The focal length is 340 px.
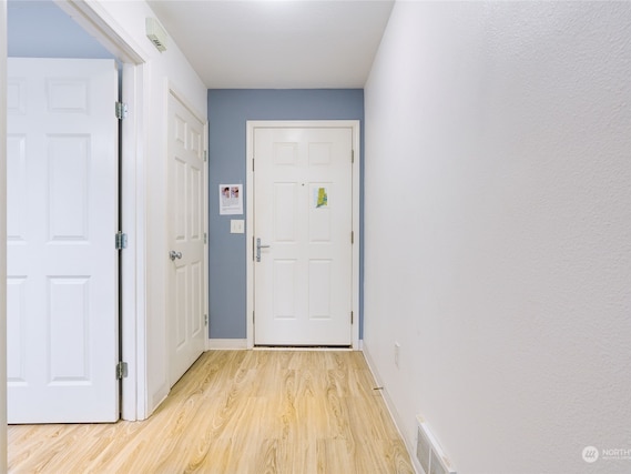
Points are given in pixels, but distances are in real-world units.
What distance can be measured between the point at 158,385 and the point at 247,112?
2357 millimetres

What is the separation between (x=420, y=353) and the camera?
1.49 m

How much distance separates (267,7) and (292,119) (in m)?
1.18

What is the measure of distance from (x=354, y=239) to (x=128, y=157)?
6.40ft

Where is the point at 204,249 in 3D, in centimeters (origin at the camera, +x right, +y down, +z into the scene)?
(-100, 11, 307)

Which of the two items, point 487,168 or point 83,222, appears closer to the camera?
point 487,168

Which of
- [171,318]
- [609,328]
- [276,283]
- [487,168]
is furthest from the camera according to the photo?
[276,283]

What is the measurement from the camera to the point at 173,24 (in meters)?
2.17

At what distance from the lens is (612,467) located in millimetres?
541

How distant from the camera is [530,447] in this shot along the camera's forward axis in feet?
2.44

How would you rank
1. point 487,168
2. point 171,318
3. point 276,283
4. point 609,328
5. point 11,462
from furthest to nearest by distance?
point 276,283
point 171,318
point 11,462
point 487,168
point 609,328

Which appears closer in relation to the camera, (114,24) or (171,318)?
(114,24)

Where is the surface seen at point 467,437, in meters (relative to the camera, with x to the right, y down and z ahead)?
(0.45, 0.60, 1.03)

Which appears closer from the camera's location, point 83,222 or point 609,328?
point 609,328

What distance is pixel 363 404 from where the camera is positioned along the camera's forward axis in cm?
213

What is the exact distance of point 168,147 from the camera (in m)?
2.23

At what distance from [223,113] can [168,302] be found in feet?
6.03

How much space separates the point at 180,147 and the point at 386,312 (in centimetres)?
187

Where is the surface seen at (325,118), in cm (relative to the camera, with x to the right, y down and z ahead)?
(9, -110, 318)

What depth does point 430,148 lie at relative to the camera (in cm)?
140

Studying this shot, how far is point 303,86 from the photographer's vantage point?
3.12m

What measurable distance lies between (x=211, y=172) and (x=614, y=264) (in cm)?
304

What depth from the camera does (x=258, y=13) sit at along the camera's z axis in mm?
2078
